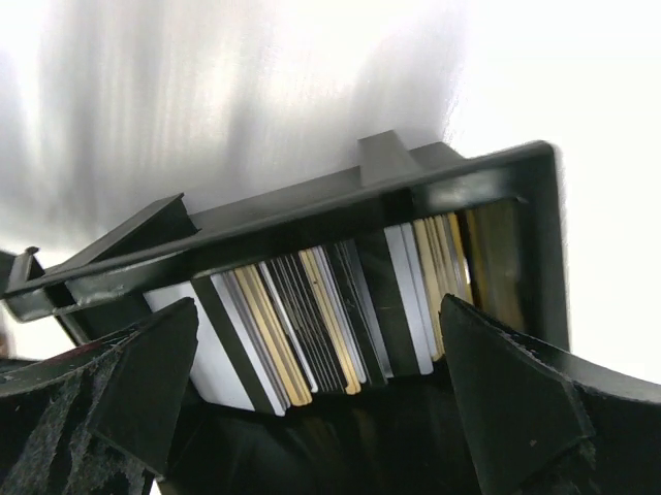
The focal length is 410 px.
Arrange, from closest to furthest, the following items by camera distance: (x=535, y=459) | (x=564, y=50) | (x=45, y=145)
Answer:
(x=535, y=459) → (x=564, y=50) → (x=45, y=145)

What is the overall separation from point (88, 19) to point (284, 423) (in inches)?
7.18

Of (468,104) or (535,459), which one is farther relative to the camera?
(468,104)

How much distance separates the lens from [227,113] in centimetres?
15.9

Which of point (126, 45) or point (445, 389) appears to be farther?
point (445, 389)

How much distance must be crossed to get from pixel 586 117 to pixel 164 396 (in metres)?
0.177

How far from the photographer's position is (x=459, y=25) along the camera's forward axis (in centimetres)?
14.3

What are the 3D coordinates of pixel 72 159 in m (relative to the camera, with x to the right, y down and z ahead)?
(-0.109, -0.039, 0.169)

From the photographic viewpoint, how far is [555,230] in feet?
0.313

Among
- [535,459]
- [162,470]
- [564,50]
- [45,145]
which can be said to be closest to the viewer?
[535,459]

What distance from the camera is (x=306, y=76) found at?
0.152 meters

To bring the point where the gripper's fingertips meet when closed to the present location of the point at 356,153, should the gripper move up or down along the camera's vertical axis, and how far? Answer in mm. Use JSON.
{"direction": "up", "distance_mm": 59}

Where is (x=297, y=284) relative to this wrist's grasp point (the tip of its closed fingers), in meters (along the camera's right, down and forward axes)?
(-0.010, -0.006, 0.020)

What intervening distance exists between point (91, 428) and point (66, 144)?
13.3 cm

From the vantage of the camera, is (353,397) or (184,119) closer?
(184,119)

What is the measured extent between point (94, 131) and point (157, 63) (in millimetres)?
40

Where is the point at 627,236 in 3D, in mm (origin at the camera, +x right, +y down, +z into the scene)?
(127, -6, 171)

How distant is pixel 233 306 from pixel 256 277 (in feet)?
0.059

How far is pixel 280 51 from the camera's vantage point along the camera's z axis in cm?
14.9

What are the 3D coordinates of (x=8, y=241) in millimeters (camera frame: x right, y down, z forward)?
(-150, -4, 186)

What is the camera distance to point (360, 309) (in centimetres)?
17.4

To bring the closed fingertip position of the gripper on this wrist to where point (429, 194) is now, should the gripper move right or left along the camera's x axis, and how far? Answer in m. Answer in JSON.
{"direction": "right", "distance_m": 0.026}

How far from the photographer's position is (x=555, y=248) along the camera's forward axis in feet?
0.320

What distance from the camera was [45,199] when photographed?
0.580 feet

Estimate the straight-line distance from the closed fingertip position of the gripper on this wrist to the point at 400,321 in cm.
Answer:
4.4

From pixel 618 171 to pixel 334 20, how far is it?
12.6 cm

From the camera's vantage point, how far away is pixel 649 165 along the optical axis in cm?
15.9
